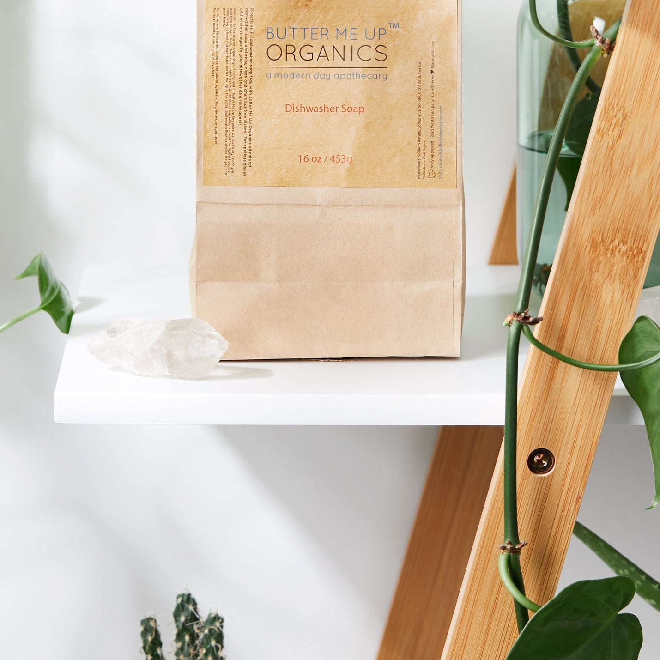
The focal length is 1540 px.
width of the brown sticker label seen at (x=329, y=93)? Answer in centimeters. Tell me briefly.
Probably around 9.8 cm.
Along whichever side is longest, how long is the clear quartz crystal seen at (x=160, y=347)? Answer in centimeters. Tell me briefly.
close to 5.3 cm
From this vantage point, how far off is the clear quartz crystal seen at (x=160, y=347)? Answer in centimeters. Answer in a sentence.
I'd say 59.0 cm.
